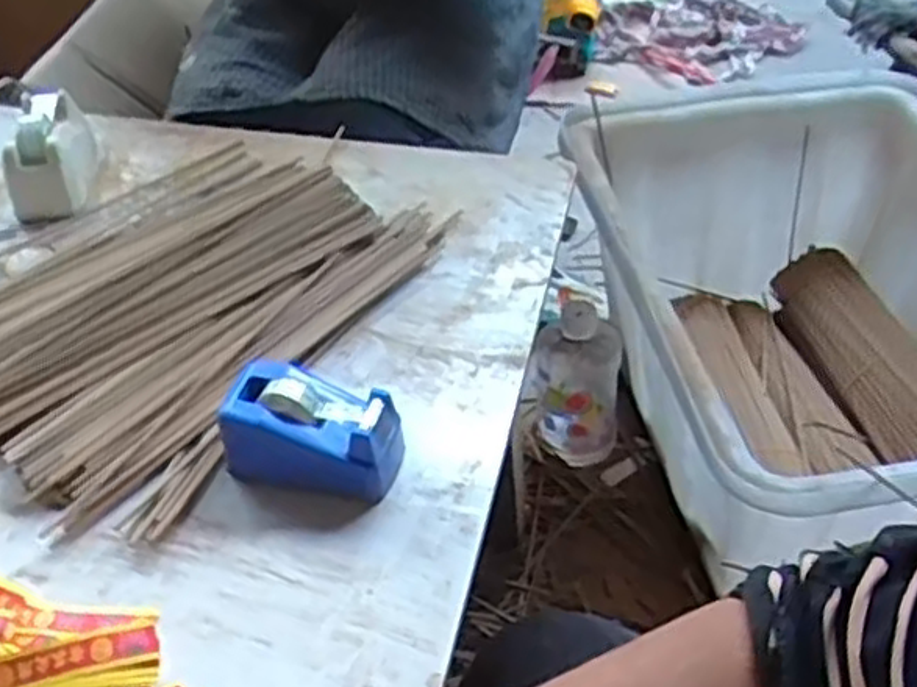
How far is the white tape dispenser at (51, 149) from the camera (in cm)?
81.9
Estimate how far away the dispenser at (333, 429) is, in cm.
58.7
